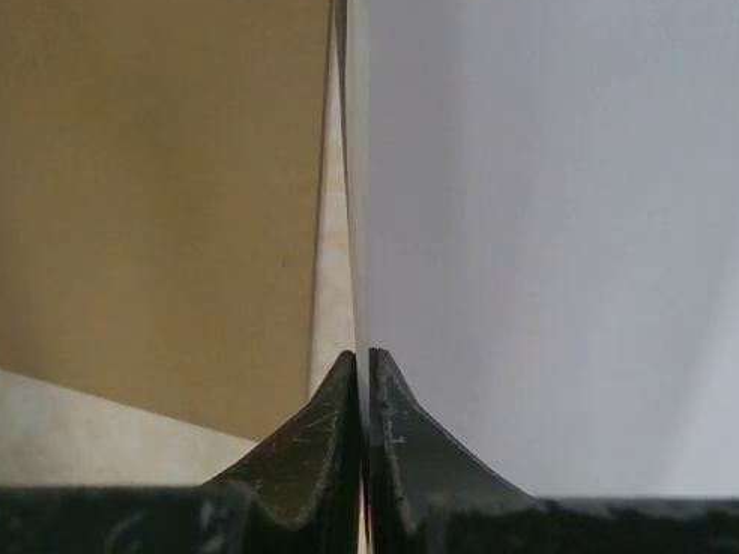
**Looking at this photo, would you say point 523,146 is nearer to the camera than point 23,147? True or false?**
true

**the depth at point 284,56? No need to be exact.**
The picture puts point 284,56 at a depth of 291 millimetres.

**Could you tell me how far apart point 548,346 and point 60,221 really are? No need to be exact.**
Going straight from point 548,346 to point 60,221 covers 268 millimetres.

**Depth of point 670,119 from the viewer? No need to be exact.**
From the lens, point 670,119 is about 247 millimetres away.

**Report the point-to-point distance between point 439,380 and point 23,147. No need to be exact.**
A straight line from point 439,380 to point 23,147 would be 254 millimetres long.

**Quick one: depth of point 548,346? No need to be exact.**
Seen from the camera, point 548,346 lies at a depth of 294 millimetres.

